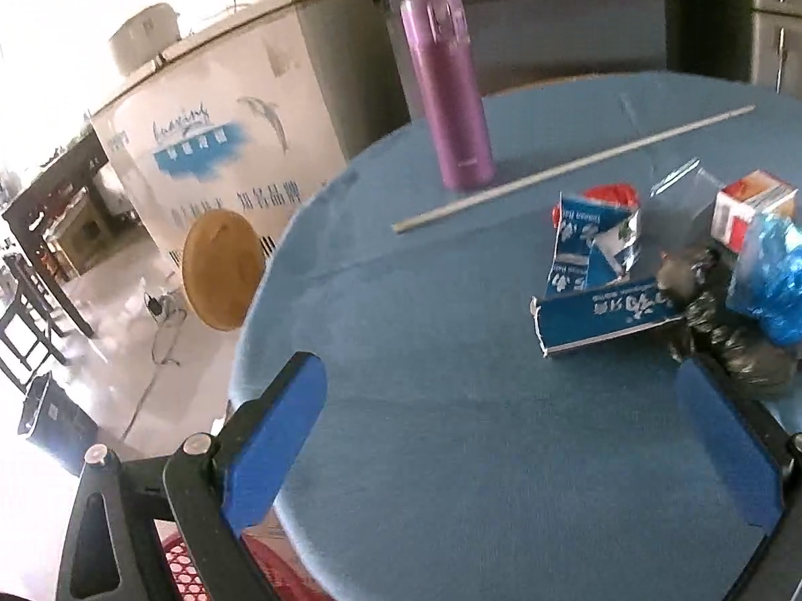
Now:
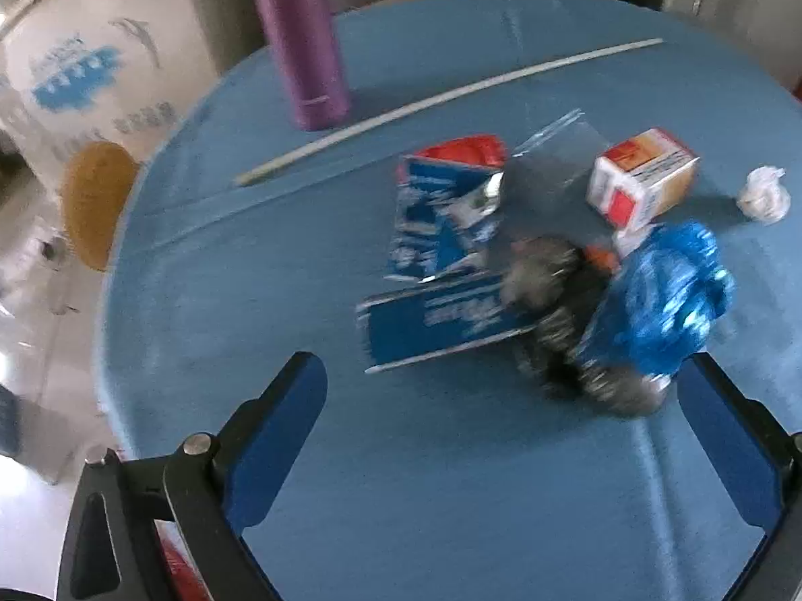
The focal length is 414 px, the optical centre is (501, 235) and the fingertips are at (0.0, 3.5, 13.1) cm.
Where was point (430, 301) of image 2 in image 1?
[596, 296]
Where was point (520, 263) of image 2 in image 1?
[668, 260]
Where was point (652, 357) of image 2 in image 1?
[783, 312]
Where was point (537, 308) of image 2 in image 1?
[684, 297]
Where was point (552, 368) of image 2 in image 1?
[699, 350]
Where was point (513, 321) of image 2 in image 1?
[665, 311]
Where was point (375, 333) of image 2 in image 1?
[547, 322]
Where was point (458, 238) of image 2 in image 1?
[607, 263]
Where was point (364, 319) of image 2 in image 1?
[537, 311]
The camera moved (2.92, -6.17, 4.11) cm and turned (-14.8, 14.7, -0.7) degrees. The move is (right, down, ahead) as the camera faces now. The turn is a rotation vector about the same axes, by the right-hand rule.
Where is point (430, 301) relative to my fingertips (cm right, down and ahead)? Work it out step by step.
Same point in image 1: (596, 296)
Lens distortion: small
With the camera's turn undone = (596, 296) rotated by (14.8, -14.7, 0.7) degrees = (487, 188)
Disparity in y = 188 - 301 = -113 px
Pixels from centre = 188 - 235 = -47 px
Depth = (focal length * move down - pixels from centre * move ahead) / disparity = (414 * (-6.17) - (-47) * 4.11) / (-113) = (-2554.38 - (-193.17)) / (-113) = -2361.21 / (-113) = 20.9 cm
Right of the camera = (x - centre x) * depth / focal length = (430 - 501) * 20.9 / 414 = -3.6 cm
Down from the camera = (y - centre y) * depth / focal length = (301 - 235) * 20.9 / 414 = 3.3 cm
From the fingertips = (right, down, depth) - fingertips = (-3.6, 3.3, 20.9) - (0.0, 3.5, 13.1) = (-3.6, -0.2, 7.8) cm
Between the fingers? no
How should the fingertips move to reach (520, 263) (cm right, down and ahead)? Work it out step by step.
Same point in image 1: (668, 260)
Lens distortion: small
With the camera's turn undone = (668, 260) rotated by (14.8, -14.7, 0.7) degrees = (555, 155)
Disparity in y = 155 - 263 = -108 px
Pixels from centre = 155 - 235 = -80 px
Depth = (focal length * move down - pixels from centre * move ahead) / disparity = (414 * (-6.17) - (-80) * 4.11) / (-108) = (-2554.38 - (-328.8)) / (-108) = -2225.58 / (-108) = 20.6 cm
Right of the camera = (x - centre x) * depth / focal length = (520 - 501) * 20.6 / 414 = 0.9 cm
Down from the camera = (y - centre y) * depth / focal length = (263 - 235) * 20.6 / 414 = 1.4 cm
From the fingertips = (right, down, depth) - fingertips = (0.9, 1.4, 20.6) - (0.0, 3.5, 13.1) = (0.9, -2.1, 7.5) cm
Between the fingers? no
